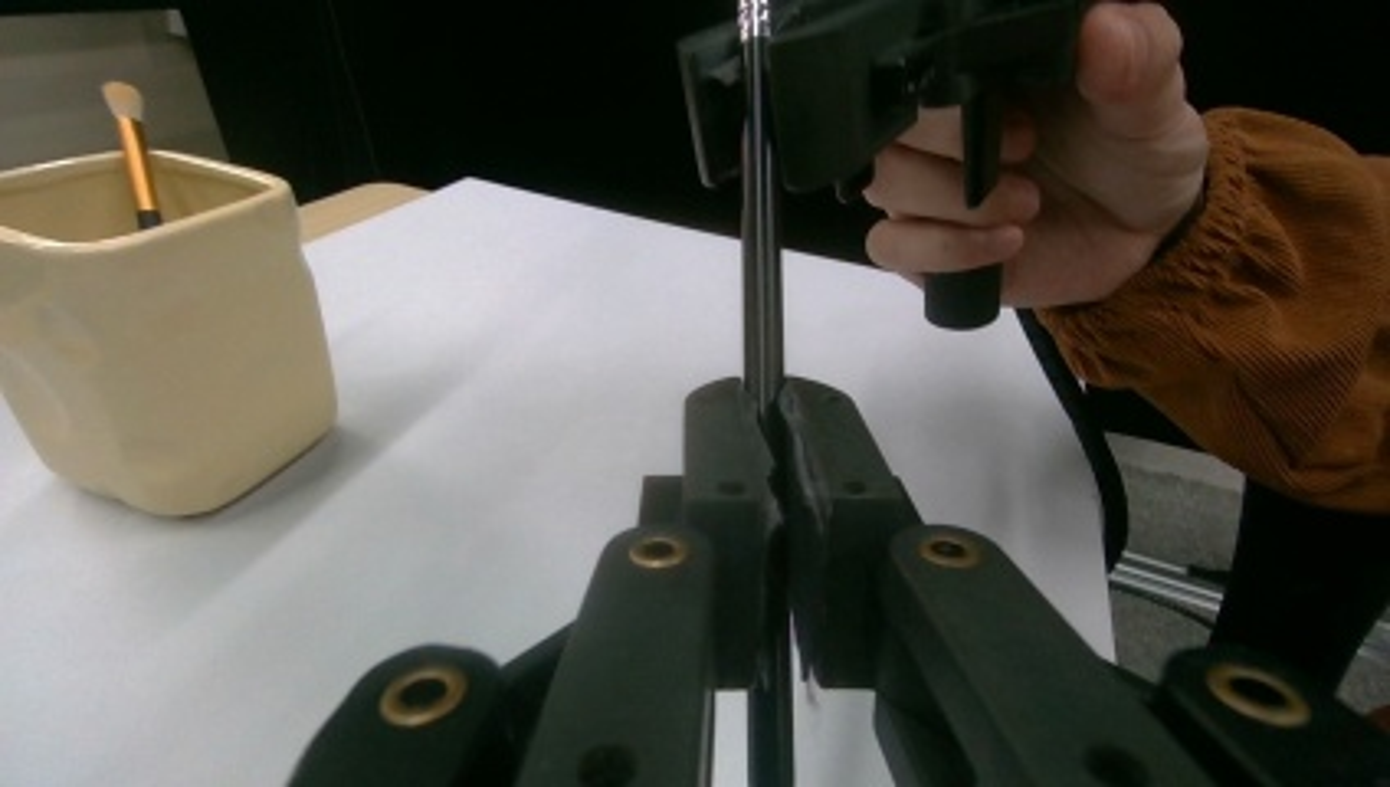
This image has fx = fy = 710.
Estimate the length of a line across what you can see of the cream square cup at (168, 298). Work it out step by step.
Physical span ≈ 13.5 cm
Edge pixels: (168, 155), (168, 513)
Span in pixels = 513 − 155 = 358 px
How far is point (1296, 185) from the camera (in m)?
0.250
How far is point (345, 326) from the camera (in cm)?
38.9
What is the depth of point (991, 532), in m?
0.300
